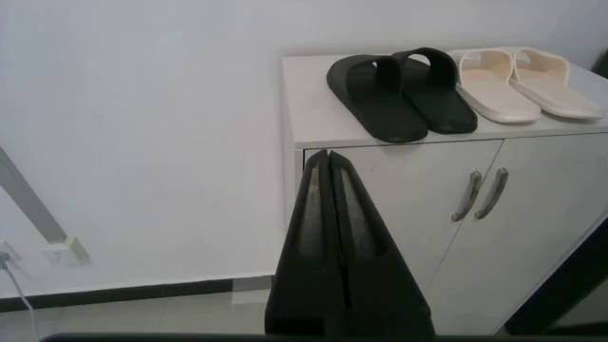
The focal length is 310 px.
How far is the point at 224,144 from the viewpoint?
0.540m

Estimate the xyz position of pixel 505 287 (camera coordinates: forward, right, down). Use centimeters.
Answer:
(51.4, 34.3, 19.0)

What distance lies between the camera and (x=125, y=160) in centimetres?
53.3

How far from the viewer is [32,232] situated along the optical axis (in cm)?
60.3

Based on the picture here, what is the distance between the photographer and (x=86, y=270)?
0.697 meters

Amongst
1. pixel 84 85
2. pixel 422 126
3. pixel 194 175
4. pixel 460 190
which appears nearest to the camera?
pixel 422 126

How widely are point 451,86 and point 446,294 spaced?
0.352 meters

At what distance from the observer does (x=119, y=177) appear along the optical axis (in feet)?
1.811

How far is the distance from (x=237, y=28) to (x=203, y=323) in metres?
0.665

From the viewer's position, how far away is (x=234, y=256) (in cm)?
73.1

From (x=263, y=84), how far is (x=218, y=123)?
100mm

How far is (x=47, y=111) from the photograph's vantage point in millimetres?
465

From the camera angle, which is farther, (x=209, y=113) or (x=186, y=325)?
(x=186, y=325)

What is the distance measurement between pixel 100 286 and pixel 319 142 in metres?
0.743

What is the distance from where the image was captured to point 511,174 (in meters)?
0.343

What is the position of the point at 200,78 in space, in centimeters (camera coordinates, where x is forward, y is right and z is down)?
(46.6, -15.2, -14.4)

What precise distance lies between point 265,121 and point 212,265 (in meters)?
0.410

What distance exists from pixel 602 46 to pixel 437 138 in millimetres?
498

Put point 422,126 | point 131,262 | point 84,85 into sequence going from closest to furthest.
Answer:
1. point 422,126
2. point 84,85
3. point 131,262

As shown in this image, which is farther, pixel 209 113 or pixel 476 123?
pixel 209 113

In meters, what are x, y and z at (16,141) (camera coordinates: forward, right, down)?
(0.488, -0.452, -0.052)

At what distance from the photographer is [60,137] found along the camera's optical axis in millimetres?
493

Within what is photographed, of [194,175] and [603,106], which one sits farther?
[194,175]
